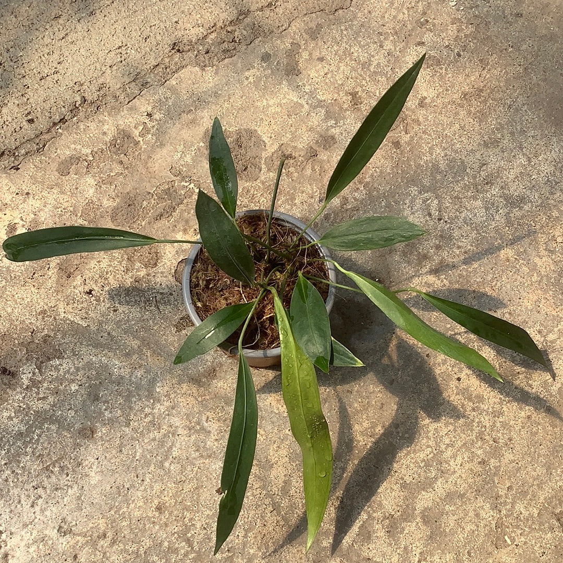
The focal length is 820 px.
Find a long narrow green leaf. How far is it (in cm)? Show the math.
Pixel: (305, 422)
Endpoints: (272, 287), (308, 549)
Apparent size = sqrt((308 - 272)**2 + (549 - 287)**2) = 264 px
Real size ~ 18.7 cm
Distance = focal length * real size / apparent size = 820 * 18.7 / 264 = 58.1 cm
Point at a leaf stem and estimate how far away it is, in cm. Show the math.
Pixel: (271, 209)
Endpoints: (267, 263), (281, 158)
Apparent size = sqrt((281 - 267)**2 + (263 - 158)**2) = 106 px
Real size ~ 8.2 cm
Distance = focal length * real size / apparent size = 820 * 8.2 / 106 = 63.4 cm
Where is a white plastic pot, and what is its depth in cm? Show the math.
Pixel: (248, 352)
Endpoints: (220, 346), (304, 224)
Apparent size = sqrt((304 - 220)**2 + (346 - 224)**2) = 148 px
Real size ~ 12.4 cm
Distance = focal length * real size / apparent size = 820 * 12.4 / 148 = 68.7 cm
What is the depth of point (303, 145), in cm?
83.1
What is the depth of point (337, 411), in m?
0.746
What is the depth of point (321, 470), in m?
0.578
